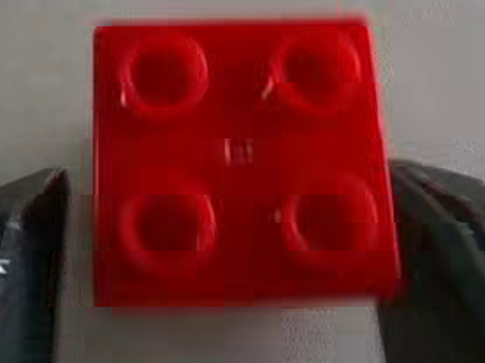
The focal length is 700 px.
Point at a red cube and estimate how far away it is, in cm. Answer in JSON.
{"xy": [245, 185], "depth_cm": 7.8}
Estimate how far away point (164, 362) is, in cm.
9.7
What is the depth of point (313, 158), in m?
0.08
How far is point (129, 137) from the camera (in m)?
0.08
